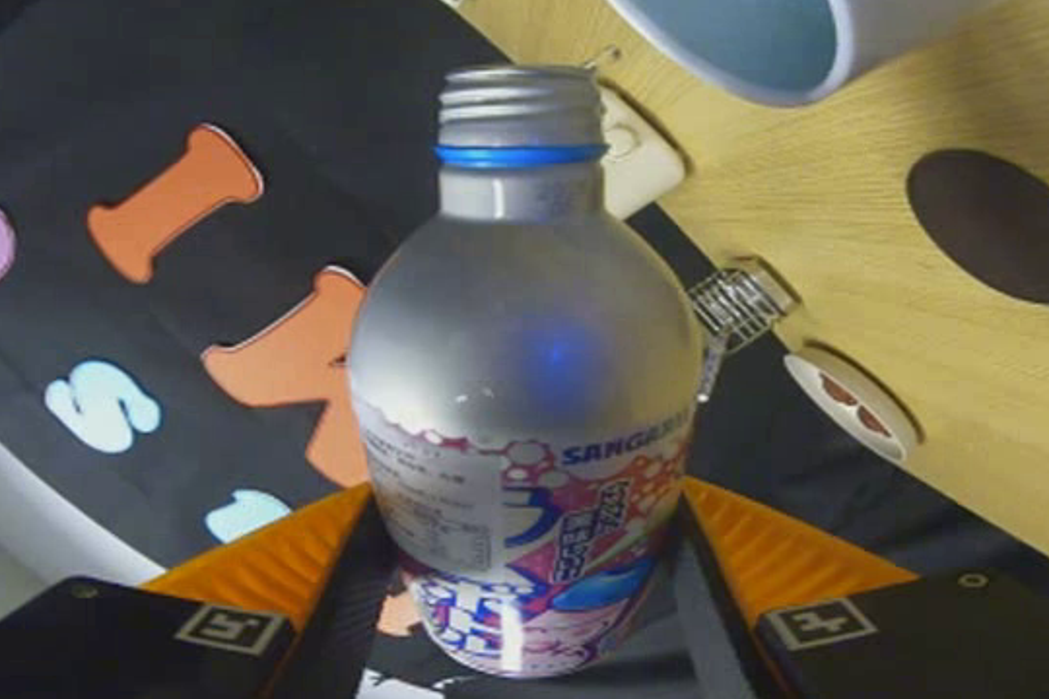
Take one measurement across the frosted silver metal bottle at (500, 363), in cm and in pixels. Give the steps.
Physical size ≈ 5.9 cm
Opposite edges: (353, 337), (695, 399)
Size in the image = √((695 - 353)² + (399 - 337)²) = 348 px
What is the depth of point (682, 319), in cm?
10.5
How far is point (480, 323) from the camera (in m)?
0.09
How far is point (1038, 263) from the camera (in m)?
0.17
